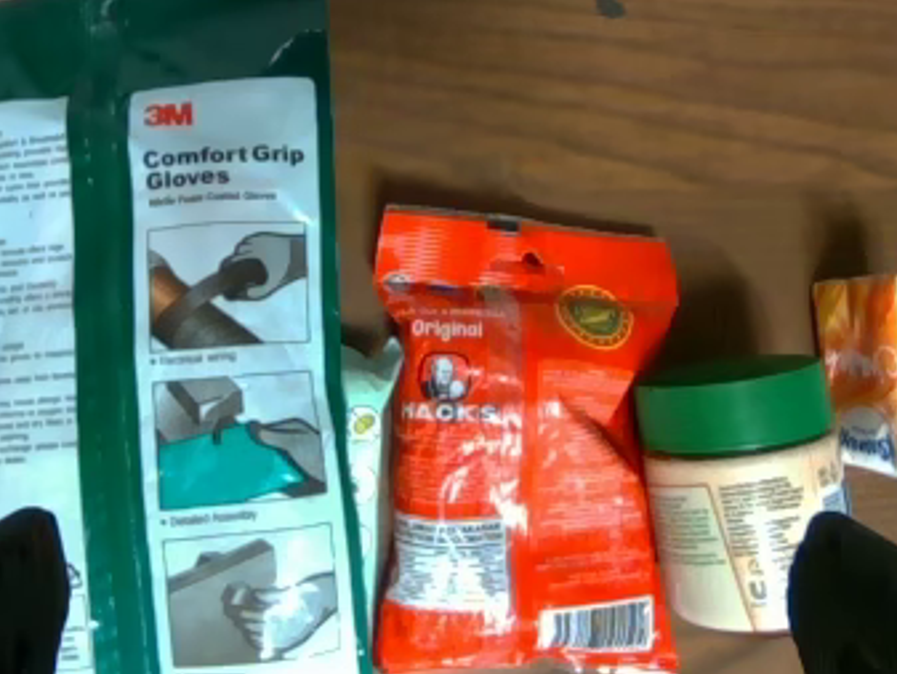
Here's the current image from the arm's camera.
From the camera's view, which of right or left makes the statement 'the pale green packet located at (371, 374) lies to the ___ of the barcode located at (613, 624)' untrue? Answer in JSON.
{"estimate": "right"}
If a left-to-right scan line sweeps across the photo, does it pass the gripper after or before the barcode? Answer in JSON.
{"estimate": "before"}
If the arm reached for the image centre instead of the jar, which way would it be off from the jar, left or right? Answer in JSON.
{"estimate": "left"}
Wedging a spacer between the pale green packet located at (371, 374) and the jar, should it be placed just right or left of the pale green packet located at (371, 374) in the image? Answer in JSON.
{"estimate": "right"}
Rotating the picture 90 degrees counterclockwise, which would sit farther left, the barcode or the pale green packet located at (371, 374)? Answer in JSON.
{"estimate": "the pale green packet"}
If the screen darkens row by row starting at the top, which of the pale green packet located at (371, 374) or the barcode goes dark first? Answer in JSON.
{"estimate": "the pale green packet"}
